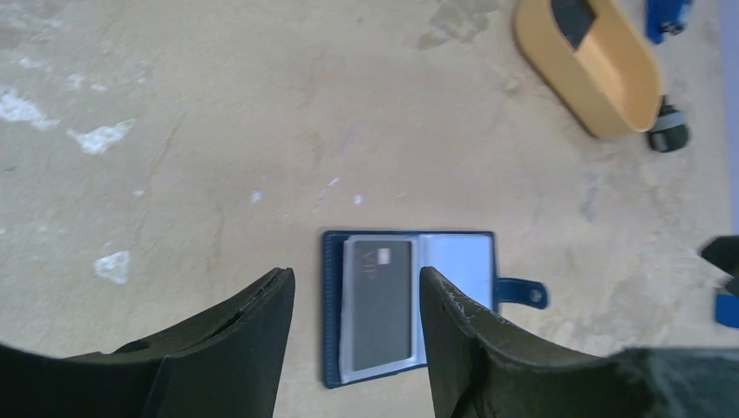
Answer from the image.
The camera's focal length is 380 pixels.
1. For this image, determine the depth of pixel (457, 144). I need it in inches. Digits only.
12.5
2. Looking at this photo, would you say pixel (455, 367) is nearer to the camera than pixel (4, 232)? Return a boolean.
true
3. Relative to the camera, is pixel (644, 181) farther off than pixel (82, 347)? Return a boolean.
true
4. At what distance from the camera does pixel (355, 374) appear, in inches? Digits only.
9.7
